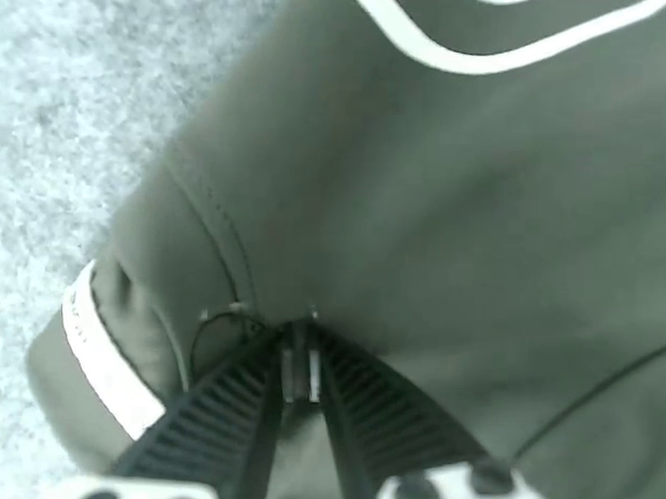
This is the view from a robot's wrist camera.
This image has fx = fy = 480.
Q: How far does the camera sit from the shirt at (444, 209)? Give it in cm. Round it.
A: It's roughly 11 centimeters from the lens.
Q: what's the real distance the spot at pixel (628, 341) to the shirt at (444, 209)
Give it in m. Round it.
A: I get 0.06 meters.
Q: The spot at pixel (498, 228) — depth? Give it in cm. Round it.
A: I'd estimate 11 centimeters.
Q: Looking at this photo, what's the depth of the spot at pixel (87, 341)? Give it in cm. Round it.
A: 11 centimeters, roughly.
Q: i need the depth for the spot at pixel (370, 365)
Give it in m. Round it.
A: It's about 0.11 meters away.
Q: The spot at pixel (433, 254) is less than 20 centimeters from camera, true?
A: Yes
